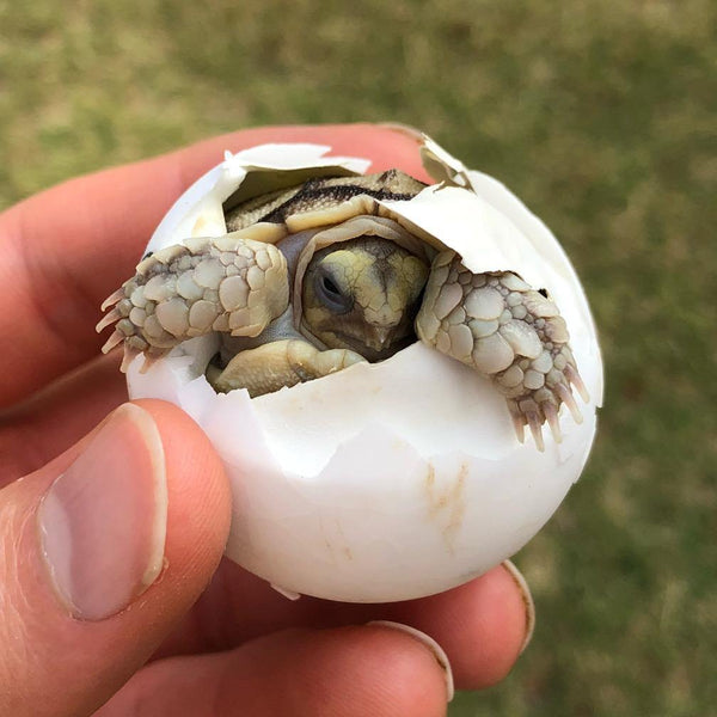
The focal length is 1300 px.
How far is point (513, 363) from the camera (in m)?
0.118
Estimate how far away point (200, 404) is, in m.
0.120
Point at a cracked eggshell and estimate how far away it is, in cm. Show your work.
Position in the image: (390, 421)
Endpoints: (368, 163), (382, 600)
Size in the image = √((382 − 368)² + (600 − 163)²) = 437 px
Physical size ≈ 4.0 cm
Distance from the camera = focal length × physical size / size in the image = 1300 × 4.0 / 437 = 11.9 cm
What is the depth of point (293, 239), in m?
0.133
